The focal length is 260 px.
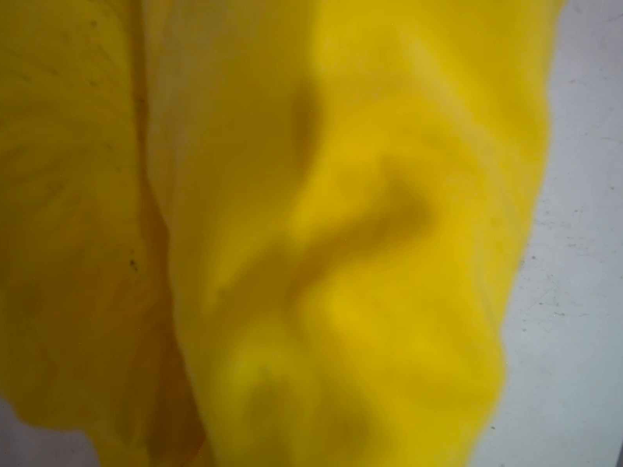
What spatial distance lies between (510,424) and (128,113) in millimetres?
237

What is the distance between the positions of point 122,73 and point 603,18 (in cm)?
20.1

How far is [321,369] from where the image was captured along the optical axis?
3.46 inches

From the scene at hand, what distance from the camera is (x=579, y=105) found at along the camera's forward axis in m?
0.114

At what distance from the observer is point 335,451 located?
0.080 meters

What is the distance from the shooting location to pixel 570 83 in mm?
112

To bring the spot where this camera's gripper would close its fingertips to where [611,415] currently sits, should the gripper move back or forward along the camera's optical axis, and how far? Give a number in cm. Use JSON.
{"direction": "forward", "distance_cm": 5.5}

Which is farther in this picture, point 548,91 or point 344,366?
point 548,91

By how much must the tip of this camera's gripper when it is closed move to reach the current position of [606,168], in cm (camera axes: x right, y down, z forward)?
(14.3, -8.1, 2.5)

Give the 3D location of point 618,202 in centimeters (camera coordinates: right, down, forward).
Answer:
(16.4, -1.5, 12.4)

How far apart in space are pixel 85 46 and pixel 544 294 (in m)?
0.221

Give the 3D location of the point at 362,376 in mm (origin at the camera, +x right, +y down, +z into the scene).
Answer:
(19, 48, 93)

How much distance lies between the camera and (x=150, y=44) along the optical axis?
0.090 meters

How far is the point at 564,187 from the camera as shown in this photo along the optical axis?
0.398 ft

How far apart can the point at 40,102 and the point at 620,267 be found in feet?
0.877

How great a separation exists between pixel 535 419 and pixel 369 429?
13.8cm

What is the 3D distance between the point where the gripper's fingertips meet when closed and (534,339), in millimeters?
125

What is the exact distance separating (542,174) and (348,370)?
0.420 ft

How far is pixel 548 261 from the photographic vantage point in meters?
0.129

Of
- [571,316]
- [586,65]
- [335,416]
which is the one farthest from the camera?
[571,316]

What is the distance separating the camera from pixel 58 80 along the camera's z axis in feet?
0.289

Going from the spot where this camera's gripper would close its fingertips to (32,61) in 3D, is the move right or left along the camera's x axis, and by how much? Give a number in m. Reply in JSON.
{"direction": "left", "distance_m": 0.094}

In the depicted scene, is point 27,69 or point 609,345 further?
point 609,345

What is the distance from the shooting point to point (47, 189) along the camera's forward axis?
0.091 meters

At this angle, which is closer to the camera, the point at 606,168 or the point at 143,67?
the point at 143,67

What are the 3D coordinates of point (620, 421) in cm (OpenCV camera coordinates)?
(20.0, 11.4, 15.2)

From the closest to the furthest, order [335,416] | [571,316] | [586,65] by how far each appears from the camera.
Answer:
[335,416] < [586,65] < [571,316]
